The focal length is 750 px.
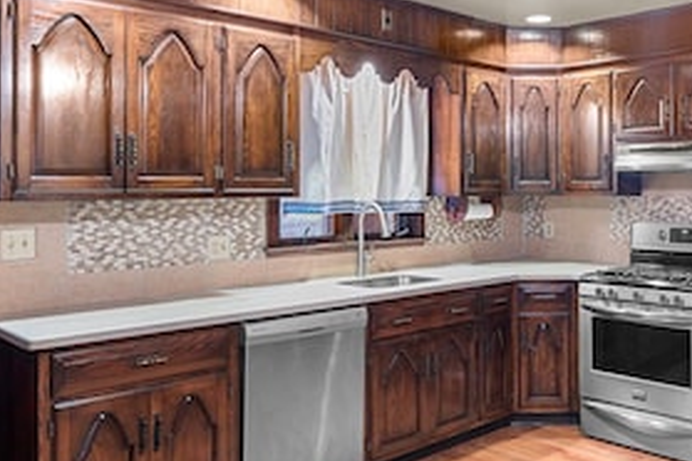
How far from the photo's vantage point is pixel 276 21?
341 cm

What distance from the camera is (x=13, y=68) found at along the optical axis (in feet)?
9.23

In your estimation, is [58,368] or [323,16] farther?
[323,16]

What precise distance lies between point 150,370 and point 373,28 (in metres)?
1.97

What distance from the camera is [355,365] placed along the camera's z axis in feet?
11.0

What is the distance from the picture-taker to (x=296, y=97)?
3.49 metres

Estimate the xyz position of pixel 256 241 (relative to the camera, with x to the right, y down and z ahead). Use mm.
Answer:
(-406, 46, 3742)

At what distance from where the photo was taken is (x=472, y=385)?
387cm

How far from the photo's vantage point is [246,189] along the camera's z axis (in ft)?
11.0

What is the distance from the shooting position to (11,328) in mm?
2821

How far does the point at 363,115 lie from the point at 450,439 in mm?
1700

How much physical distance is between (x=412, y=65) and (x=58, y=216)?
1.86 metres

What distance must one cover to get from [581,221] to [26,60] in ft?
10.8

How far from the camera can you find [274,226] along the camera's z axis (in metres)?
3.81

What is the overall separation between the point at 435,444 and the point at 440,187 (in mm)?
1379

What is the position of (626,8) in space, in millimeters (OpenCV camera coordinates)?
(1577, -1251, 3954)

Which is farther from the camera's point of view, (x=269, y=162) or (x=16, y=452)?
(x=269, y=162)

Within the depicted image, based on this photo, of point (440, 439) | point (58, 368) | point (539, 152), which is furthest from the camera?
point (539, 152)

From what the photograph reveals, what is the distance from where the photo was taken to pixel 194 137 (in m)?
3.21

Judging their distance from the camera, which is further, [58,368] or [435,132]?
[435,132]

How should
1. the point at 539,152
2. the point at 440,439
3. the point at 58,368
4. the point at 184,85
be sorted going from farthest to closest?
the point at 539,152 → the point at 440,439 → the point at 184,85 → the point at 58,368

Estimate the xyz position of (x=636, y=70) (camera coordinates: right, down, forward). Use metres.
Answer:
(1.67, -0.92, 4.04)

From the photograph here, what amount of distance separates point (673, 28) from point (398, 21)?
1531 millimetres
